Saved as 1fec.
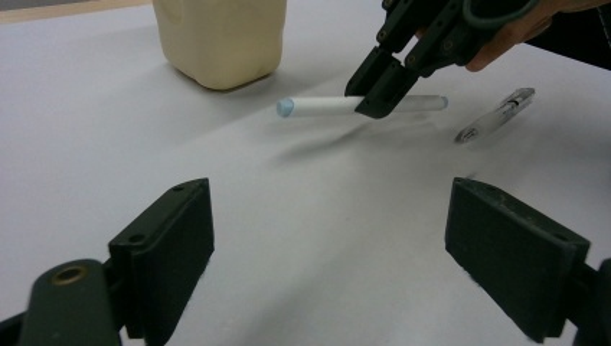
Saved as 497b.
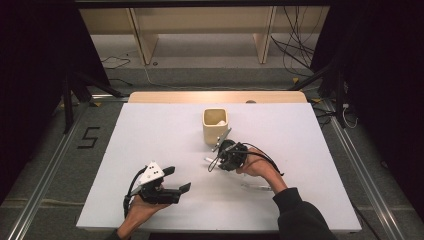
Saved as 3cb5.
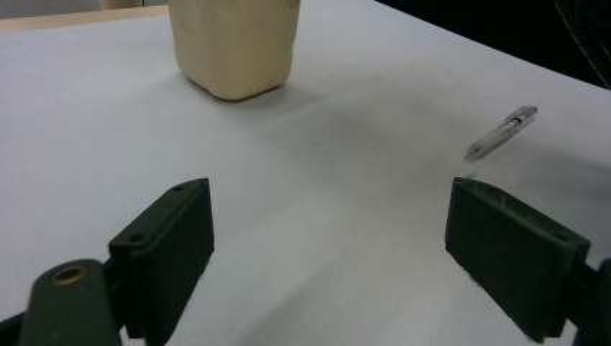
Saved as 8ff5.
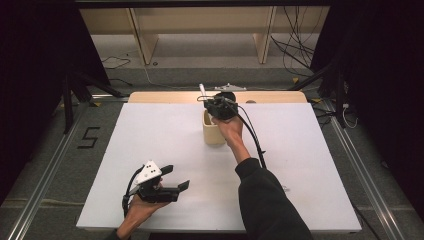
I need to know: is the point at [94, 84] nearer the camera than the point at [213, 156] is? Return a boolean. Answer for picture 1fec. False
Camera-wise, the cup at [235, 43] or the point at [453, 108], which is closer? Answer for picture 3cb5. The cup at [235, 43].
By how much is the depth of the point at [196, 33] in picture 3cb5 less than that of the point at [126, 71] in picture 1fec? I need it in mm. 35mm.
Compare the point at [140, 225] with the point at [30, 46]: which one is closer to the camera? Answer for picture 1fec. The point at [140, 225].
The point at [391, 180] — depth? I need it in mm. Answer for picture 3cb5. 220mm.
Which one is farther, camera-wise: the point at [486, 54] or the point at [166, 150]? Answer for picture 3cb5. The point at [486, 54].
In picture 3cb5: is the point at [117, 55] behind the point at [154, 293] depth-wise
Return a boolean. True
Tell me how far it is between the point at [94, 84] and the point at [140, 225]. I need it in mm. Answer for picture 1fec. 230mm.
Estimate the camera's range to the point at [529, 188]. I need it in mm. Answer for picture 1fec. 220mm.
